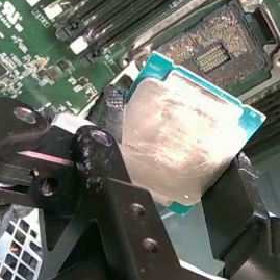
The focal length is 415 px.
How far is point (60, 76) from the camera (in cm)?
27.3
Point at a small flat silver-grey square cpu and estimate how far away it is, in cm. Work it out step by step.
Location: (183, 145)
Edge pixels: (125, 108), (226, 167)
Size in pixels = sqrt((226 - 125)^2 + (167 - 108)^2) = 117 px
Physical size ≈ 4.1 cm
Depth = focal length * physical size / size in pixels = 415 * 4.1 / 117 = 14.5 cm
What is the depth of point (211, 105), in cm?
13.4
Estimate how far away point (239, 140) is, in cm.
14.0
